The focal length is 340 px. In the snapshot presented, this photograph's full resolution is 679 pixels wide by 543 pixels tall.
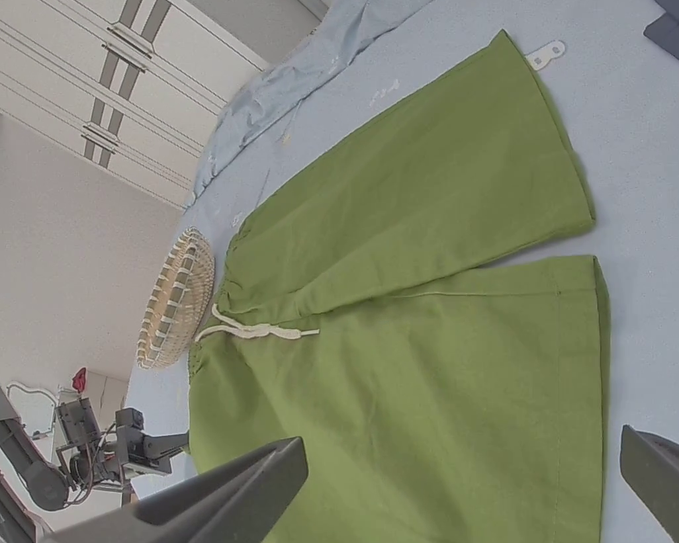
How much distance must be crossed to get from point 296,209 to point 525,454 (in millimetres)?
346

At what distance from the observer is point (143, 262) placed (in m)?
2.396

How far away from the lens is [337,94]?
57.5 centimetres

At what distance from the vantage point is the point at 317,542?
0.216 m

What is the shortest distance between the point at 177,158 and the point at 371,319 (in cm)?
210.4

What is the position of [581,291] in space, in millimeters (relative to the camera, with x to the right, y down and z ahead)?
(118, 10, 141)

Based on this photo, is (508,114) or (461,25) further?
(461,25)

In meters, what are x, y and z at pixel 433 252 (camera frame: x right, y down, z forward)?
(0.062, -0.013, 0.225)

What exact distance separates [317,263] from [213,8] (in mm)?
1383

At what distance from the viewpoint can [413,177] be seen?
0.286 m

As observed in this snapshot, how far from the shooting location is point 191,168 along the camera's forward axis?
204.9 cm

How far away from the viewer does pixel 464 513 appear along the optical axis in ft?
0.492

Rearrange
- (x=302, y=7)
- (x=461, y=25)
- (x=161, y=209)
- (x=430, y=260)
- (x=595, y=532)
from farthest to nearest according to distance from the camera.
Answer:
(x=161, y=209) → (x=302, y=7) → (x=461, y=25) → (x=430, y=260) → (x=595, y=532)

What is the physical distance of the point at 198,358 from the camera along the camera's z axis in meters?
0.445

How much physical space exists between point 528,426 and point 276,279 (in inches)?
11.87

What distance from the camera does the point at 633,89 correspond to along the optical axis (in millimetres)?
161

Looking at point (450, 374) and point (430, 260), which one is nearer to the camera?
point (450, 374)

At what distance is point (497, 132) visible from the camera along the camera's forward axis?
23.6cm

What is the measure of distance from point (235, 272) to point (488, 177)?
0.361 meters

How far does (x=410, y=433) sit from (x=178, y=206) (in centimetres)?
265.2

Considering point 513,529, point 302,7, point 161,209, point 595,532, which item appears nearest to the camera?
point 595,532

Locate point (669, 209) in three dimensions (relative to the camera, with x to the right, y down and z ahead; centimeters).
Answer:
(17.0, -3.5, 12.3)
